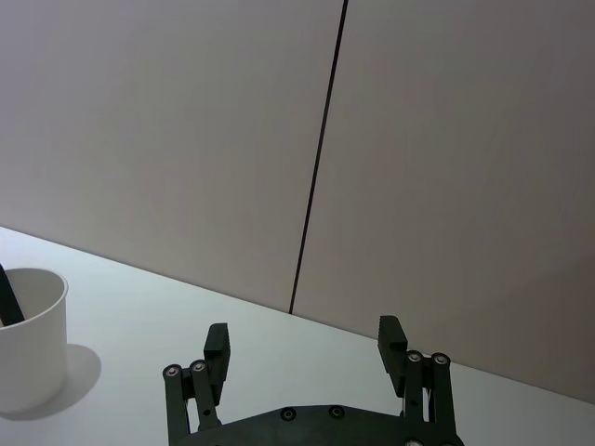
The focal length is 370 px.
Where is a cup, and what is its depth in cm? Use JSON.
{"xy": [33, 343], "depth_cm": 33.2}
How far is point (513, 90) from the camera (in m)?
0.332
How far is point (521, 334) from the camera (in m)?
0.456
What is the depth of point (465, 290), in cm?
44.5
